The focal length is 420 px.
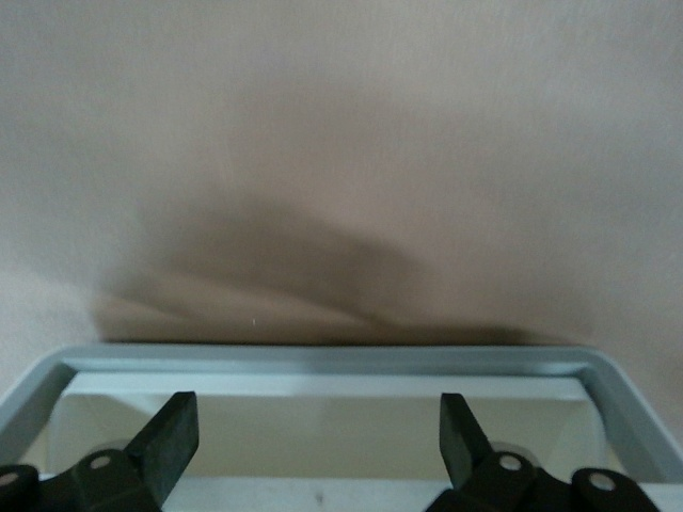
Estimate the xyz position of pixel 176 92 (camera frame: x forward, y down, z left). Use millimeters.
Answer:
(150, -61, 61)

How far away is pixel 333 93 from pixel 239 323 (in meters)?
0.121

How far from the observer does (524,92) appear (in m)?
0.142

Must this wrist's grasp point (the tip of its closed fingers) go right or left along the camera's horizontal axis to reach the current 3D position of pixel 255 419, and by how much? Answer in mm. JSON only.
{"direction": "left", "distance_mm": 34}

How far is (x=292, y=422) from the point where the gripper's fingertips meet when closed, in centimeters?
4.9

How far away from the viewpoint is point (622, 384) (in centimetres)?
18.5

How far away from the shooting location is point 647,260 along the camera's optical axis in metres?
0.175

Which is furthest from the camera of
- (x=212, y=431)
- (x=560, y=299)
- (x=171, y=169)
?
(x=212, y=431)

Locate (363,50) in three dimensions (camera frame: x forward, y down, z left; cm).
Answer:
(13.8, -7.1, -0.6)

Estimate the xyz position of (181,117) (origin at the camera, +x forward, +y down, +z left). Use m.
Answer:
(0.155, -0.054, 0.061)

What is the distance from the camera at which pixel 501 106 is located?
0.145m

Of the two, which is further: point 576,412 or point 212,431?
point 212,431

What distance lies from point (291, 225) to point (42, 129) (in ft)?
0.341

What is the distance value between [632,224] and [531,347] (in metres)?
0.072

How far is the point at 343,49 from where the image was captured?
138mm

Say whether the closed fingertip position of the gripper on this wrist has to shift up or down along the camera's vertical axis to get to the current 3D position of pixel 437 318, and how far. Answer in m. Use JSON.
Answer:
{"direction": "up", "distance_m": 0.034}

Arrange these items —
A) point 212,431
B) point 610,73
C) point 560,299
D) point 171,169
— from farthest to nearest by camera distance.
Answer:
point 212,431
point 560,299
point 171,169
point 610,73

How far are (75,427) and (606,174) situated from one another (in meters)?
0.257

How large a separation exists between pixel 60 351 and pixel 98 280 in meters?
0.045

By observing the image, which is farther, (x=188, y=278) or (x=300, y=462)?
(x=300, y=462)

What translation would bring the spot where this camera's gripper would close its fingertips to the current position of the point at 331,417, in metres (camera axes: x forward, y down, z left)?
(0.039, 0.015, -0.004)

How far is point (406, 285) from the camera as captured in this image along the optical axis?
19.0 centimetres

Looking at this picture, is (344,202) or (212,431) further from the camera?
(212,431)

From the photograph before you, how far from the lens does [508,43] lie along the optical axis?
13.4 cm

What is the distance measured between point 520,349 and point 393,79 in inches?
5.51

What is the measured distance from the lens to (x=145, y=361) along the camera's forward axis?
0.207 m

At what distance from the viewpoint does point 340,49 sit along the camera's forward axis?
138 millimetres
